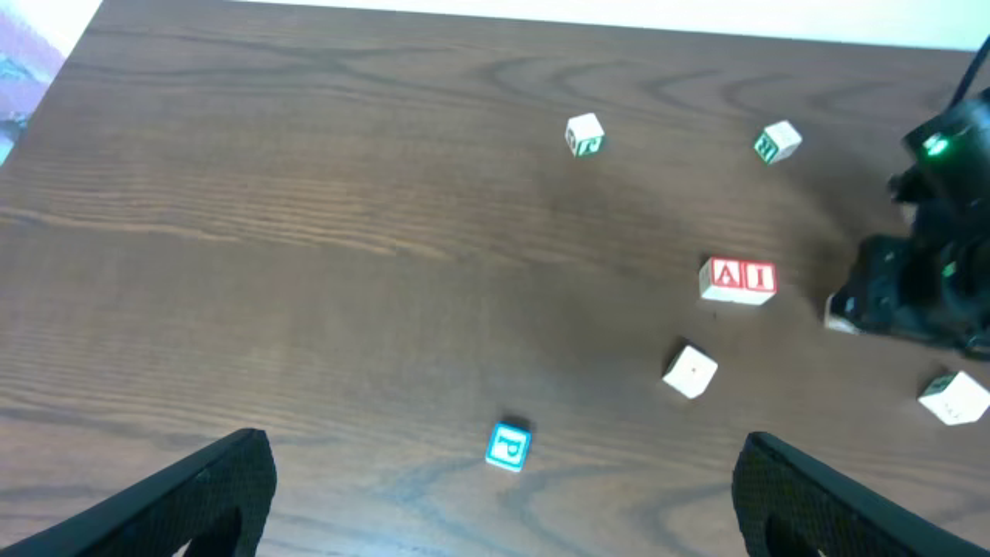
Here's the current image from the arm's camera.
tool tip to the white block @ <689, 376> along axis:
28 cm
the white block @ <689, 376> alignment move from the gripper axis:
right by 16 cm, down by 19 cm
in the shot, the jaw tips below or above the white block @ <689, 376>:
below
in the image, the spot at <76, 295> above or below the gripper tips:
above
